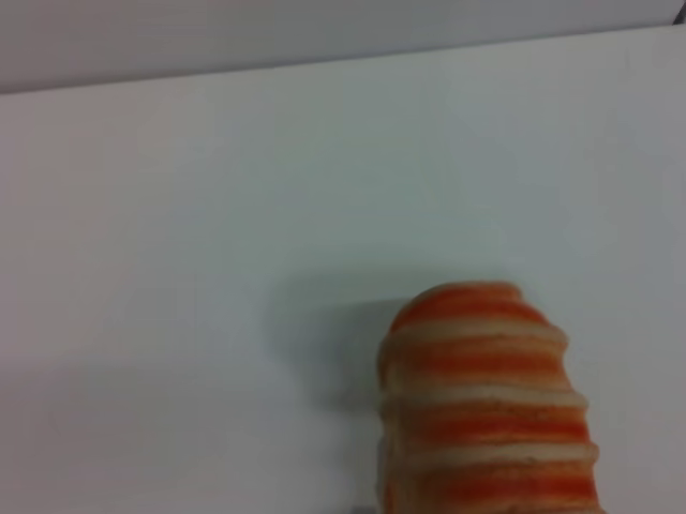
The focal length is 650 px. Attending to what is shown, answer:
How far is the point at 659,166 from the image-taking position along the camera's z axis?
29.1 centimetres

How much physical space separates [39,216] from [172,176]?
0.061 m

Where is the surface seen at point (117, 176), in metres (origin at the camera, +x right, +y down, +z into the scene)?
(-0.101, -0.039, 0.303)

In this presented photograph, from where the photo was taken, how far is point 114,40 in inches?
11.98

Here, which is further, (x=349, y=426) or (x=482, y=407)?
(x=349, y=426)

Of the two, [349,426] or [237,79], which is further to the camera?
[237,79]

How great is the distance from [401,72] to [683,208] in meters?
0.141

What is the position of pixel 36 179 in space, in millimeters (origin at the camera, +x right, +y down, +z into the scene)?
(-138, -37, 304)

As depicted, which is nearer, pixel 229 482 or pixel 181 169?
pixel 229 482

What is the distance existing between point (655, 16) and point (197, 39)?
0.222m

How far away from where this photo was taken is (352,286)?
0.899ft

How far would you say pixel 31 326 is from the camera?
0.895 ft

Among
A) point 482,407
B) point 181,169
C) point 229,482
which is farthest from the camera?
point 181,169

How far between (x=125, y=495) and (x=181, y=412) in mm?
35

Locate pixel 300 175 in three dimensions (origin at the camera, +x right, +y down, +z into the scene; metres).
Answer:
(-0.016, -0.039, 0.298)

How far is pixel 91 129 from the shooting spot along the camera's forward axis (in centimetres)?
31.5

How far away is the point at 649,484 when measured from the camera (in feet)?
0.768

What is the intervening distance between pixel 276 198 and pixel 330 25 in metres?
0.087

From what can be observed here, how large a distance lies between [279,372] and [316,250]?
0.056 metres

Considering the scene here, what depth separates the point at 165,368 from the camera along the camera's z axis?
0.262m

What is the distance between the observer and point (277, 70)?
1.064 feet

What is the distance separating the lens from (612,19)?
321mm

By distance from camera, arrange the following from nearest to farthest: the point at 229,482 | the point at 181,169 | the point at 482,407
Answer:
the point at 482,407 < the point at 229,482 < the point at 181,169
